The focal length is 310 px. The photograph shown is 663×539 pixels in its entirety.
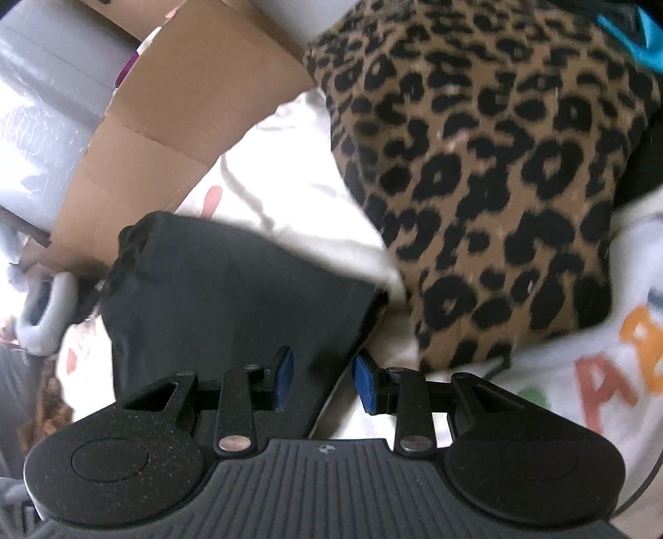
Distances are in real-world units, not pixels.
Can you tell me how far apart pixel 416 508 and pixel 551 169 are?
0.135 metres

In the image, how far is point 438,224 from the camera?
142 mm

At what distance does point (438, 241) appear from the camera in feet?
0.466

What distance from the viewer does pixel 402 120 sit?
0.142 meters

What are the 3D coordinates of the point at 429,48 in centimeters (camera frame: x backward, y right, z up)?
(-13.1, 5.8, 13.2)

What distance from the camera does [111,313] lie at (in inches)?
15.54

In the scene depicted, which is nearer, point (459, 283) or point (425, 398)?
point (425, 398)

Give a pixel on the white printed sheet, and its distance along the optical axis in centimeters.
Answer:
(580, 394), 9.2 centimeters

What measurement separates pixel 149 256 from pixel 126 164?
19.2 centimetres

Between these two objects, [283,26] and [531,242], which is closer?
[531,242]

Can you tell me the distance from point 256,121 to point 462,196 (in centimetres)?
35.6

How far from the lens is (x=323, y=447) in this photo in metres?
0.054

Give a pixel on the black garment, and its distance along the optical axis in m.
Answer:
(232, 290), 0.249 m

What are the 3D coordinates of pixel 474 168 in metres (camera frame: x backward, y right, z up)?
(-0.126, 0.069, 0.053)

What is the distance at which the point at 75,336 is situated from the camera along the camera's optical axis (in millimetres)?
559

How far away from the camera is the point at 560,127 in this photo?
98mm

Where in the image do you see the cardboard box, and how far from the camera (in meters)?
(165, 125), 0.357 meters

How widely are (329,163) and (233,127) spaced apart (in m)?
0.227

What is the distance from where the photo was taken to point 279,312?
0.206 metres

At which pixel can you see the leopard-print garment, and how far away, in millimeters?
(497, 187), 119 millimeters

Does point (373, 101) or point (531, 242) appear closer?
point (531, 242)
